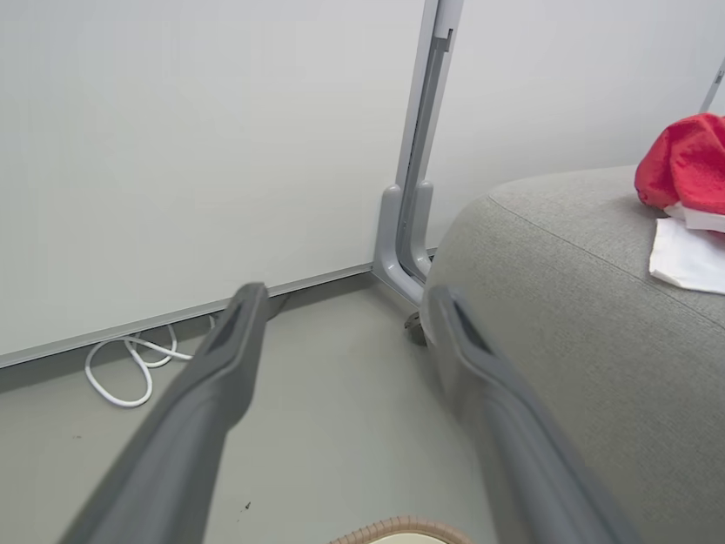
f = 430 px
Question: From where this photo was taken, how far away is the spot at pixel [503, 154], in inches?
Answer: 35.1 inches

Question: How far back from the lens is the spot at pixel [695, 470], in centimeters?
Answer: 33.1 centimeters

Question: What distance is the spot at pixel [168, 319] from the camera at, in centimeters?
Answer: 66.0 centimeters

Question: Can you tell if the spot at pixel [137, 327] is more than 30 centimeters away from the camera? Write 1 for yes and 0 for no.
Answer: 1

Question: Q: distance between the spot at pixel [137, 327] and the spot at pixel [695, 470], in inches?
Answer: 26.8 inches

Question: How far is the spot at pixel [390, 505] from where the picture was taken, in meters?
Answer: 0.522 meters

